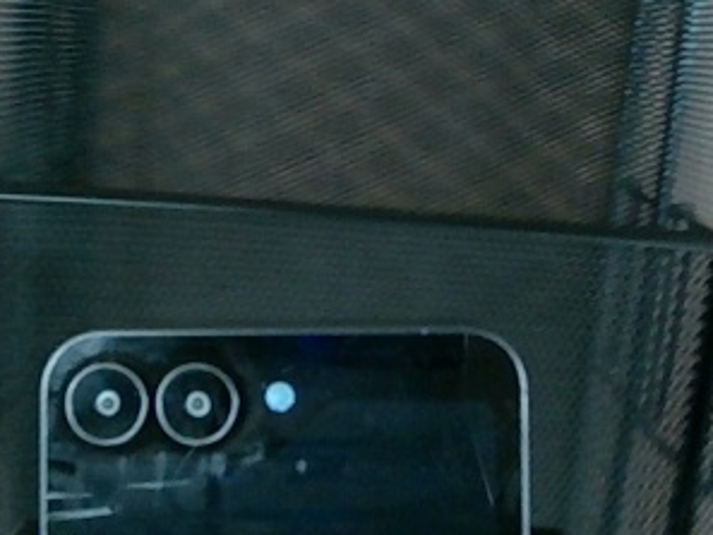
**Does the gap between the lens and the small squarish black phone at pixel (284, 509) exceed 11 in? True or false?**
false

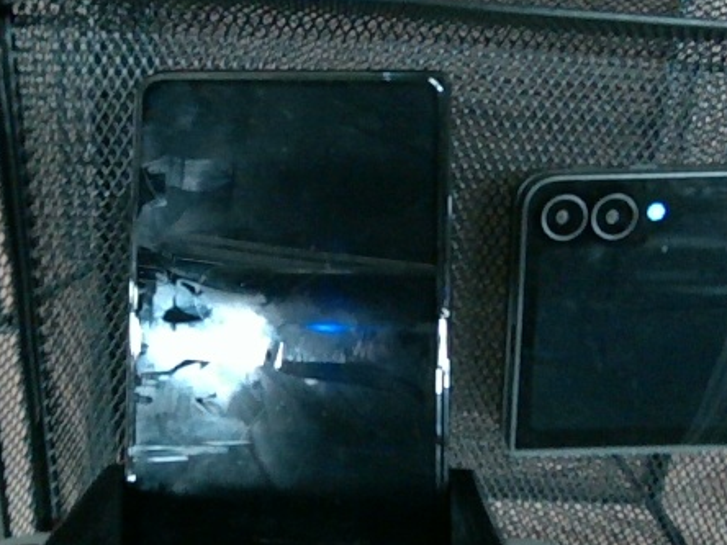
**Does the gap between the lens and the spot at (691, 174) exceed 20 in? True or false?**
false

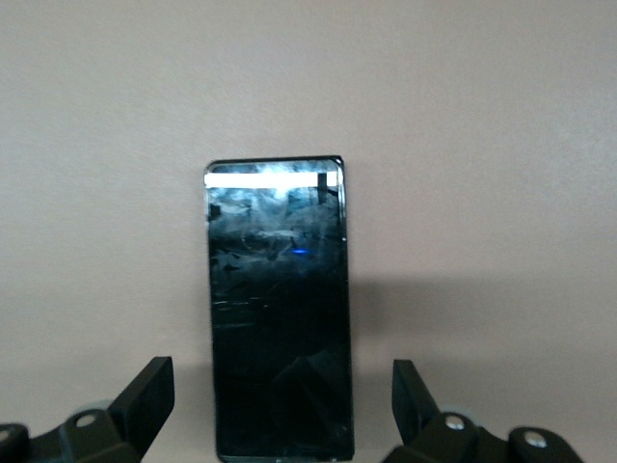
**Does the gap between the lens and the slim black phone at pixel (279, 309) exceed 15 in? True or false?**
false

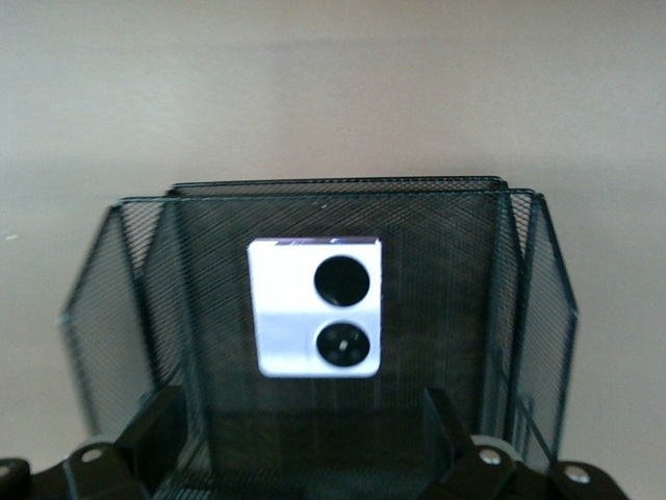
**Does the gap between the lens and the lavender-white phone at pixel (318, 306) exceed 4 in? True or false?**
true

